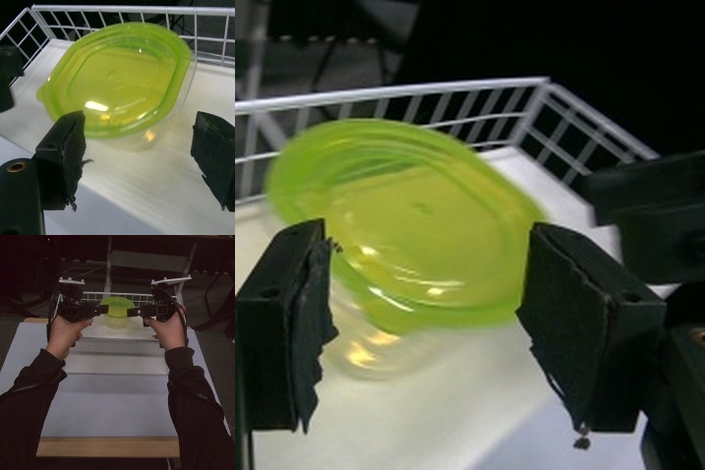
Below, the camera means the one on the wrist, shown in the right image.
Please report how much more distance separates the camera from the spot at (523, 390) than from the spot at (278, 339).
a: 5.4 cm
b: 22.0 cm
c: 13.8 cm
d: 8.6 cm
c: 13.8 cm
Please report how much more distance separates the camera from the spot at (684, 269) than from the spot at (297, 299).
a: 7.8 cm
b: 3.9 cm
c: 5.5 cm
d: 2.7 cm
a: 7.8 cm
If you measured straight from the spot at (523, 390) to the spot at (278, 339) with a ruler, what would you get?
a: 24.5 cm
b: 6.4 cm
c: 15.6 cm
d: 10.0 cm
c: 15.6 cm
